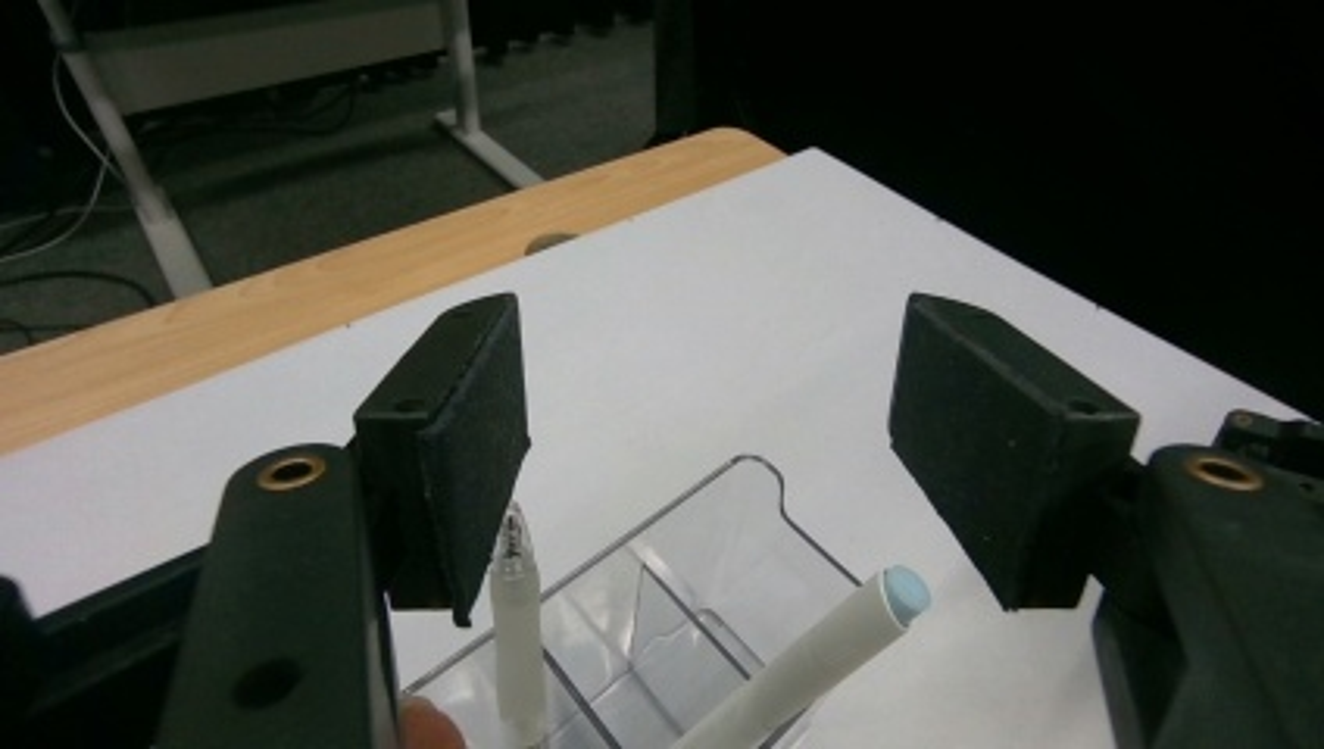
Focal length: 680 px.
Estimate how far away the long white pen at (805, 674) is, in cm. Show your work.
Actual span ≈ 1.2 cm
Opposite edges: (786, 650), (821, 693)
Span in the image = √((821 − 786)² + (693 − 650)²) = 55 px
Depth = focal length × actual span ÷ span in the image = 680 × 1.2 ÷ 55 = 14.8 cm
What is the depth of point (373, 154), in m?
1.79
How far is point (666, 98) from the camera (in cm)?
152.4
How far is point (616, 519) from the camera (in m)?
0.31
